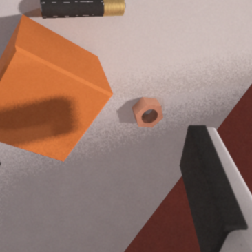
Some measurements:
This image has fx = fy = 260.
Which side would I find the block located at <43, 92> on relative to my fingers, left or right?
left
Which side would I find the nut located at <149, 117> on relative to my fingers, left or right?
right
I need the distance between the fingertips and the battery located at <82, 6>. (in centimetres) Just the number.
7.6
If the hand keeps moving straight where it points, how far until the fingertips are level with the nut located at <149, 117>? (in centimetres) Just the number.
8.2
